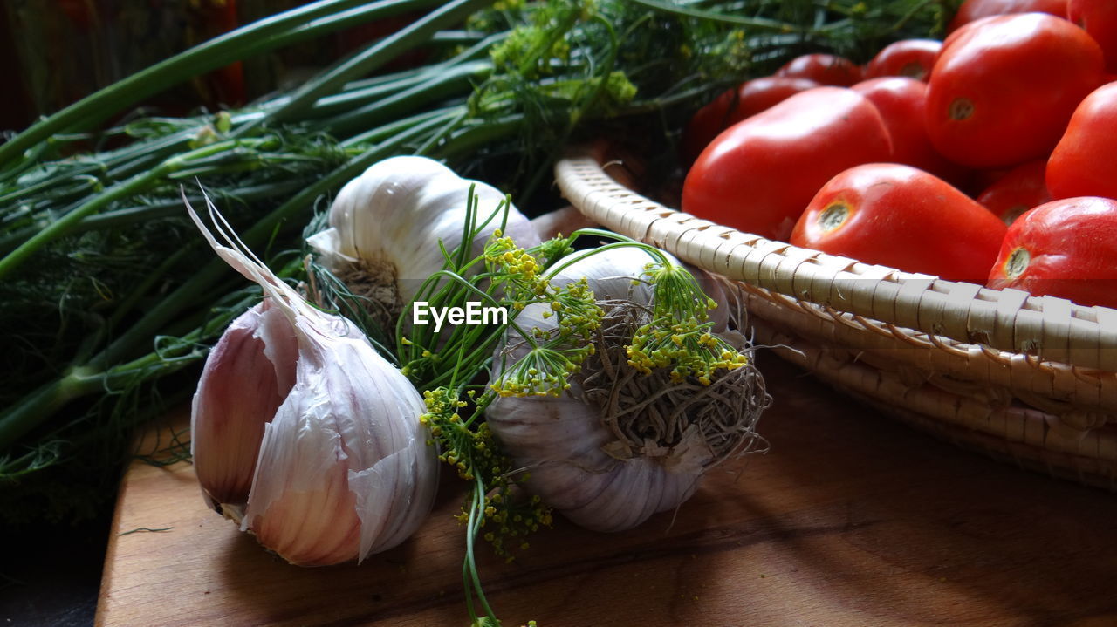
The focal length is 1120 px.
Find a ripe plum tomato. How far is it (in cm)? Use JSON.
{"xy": [901, 223], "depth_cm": 37.3}
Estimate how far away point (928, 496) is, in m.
0.370
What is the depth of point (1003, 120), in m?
0.410
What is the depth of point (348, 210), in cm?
39.9
